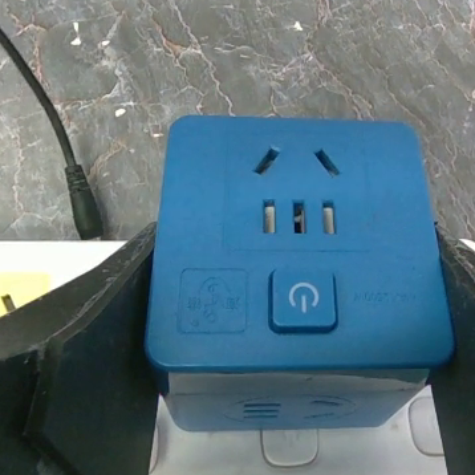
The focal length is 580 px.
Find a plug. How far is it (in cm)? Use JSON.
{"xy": [297, 340], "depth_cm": 10.8}
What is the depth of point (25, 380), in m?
0.065
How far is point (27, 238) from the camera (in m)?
0.196
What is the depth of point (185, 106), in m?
0.215
